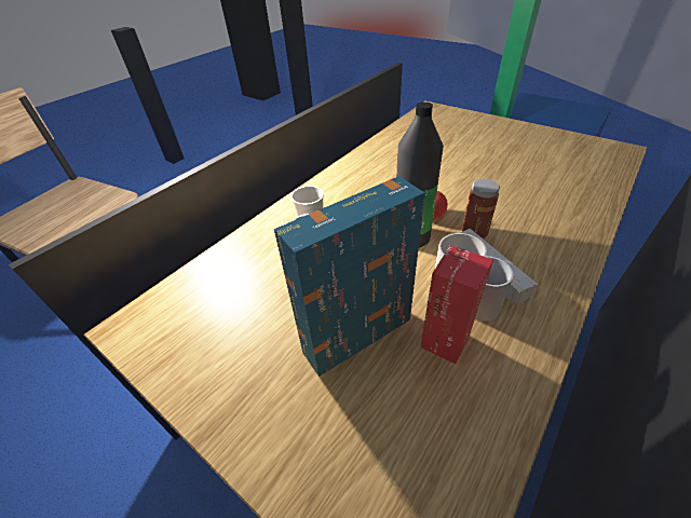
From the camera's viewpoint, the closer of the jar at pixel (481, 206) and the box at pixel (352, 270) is the box.
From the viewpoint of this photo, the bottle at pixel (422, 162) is 69.9 centimetres away.
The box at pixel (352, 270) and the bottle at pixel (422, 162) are 30.7 centimetres apart.
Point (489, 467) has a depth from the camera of 51.4 centimetres.
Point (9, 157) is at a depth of 143.2 centimetres.
